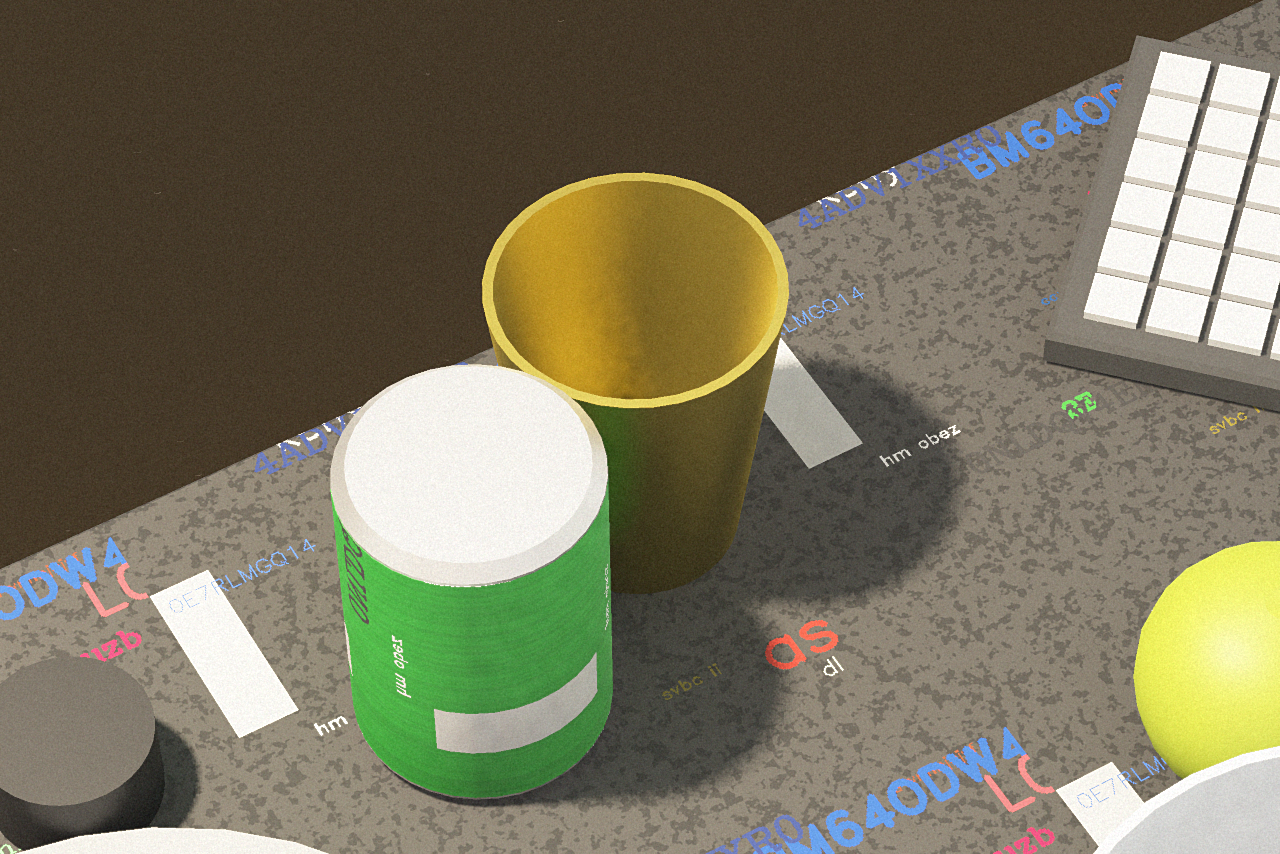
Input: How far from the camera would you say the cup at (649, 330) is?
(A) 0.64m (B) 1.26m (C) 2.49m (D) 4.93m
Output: B
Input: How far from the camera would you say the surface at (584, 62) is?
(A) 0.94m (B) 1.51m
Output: B
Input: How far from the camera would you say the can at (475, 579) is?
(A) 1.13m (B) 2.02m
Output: A
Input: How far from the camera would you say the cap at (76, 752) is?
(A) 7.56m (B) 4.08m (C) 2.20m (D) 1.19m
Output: D
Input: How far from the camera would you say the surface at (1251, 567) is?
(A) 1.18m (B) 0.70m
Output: A
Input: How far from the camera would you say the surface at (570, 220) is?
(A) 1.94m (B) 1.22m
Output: B
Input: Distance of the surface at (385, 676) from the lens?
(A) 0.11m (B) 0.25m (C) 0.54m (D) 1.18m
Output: D
